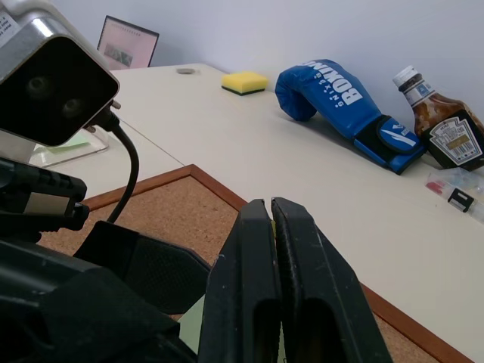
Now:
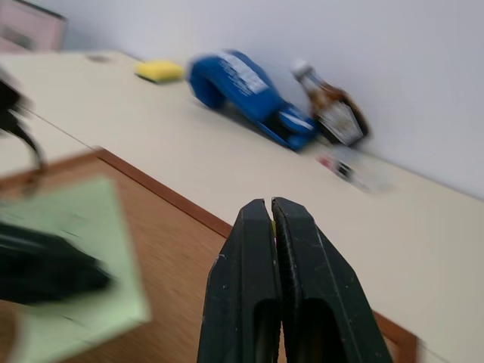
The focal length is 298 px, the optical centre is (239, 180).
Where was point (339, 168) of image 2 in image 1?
[454, 194]
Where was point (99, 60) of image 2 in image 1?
[187, 73]
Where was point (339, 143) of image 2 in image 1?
[451, 164]
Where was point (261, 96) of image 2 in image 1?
[354, 108]
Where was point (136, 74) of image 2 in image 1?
[221, 86]
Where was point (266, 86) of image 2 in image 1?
[360, 96]
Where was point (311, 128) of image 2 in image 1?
[414, 144]
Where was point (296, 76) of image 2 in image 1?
[399, 85]
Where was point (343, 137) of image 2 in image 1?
[457, 157]
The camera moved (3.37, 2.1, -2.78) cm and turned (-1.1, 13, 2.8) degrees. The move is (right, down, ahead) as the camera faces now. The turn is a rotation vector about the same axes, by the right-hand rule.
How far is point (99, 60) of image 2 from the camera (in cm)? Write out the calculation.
In image 1: (187, 73)
Lens distortion: small
Corrected for the turn = (187, 73) rotated by (1.1, -13, -2.8) degrees = (107, 63)
Disparity in x = 107 − 99 = 8 px, too small to triangulate
Estimated depth ≈ 77.6 cm
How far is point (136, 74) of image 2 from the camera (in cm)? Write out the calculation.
In image 1: (221, 86)
Lens distortion: small
Corrected for the turn = (221, 86) rotated by (1.1, -13, -2.8) degrees = (146, 78)
Disparity in x = 146 − 136 = 10 px
Pixels from centre = 146 − 239 = -93 px
Depth = (focal length × move right − pixels from centre × move ahead) / disparity = (298 × 3.37 − (-93) × (-2.78)) / 10 = (1004.26 − 258.54) / 10 = 745.72 / 10 = 74.6 cm
